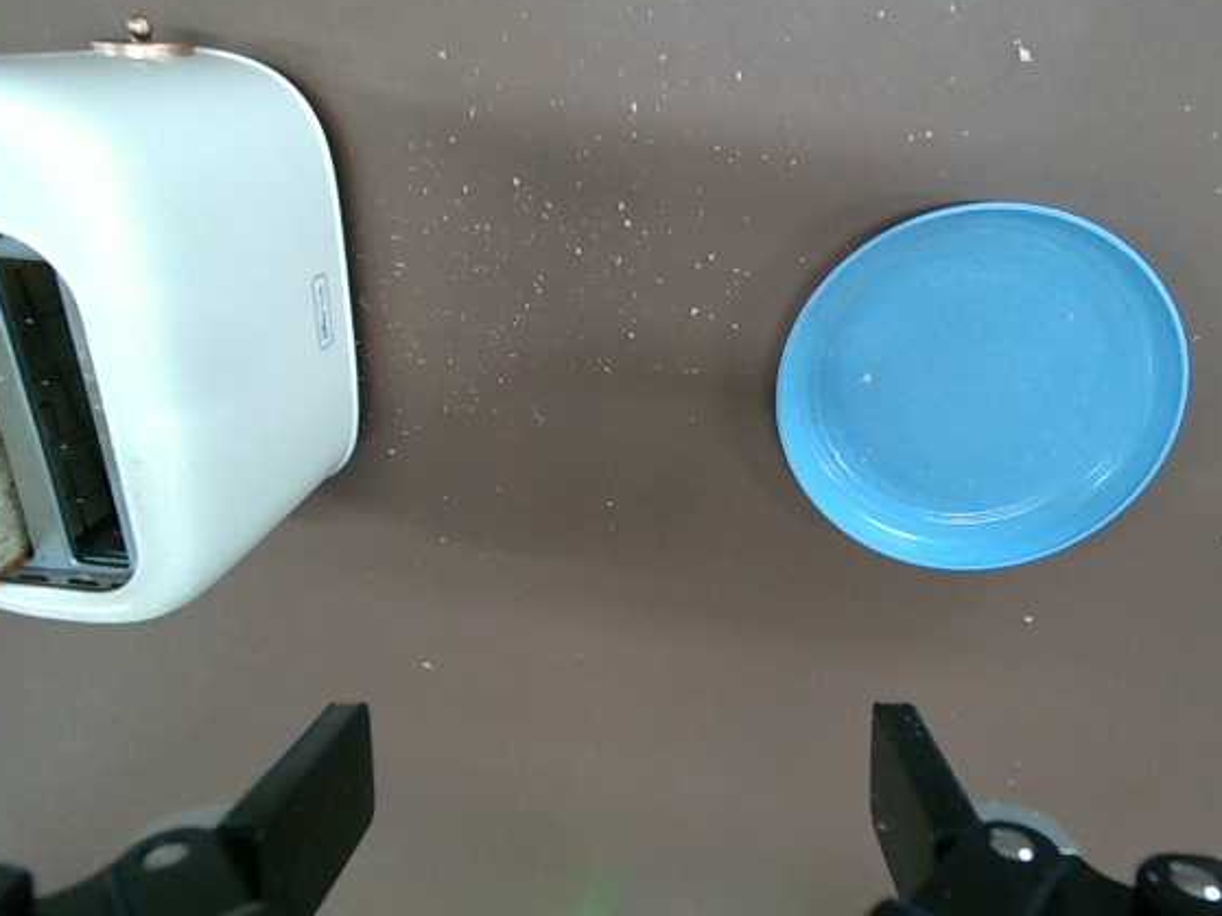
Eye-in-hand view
If this photo were rotated 90 degrees clockwise, would the toaster end up nearer the top or bottom? top
Which side of the image has the toaster in it, right or left? left
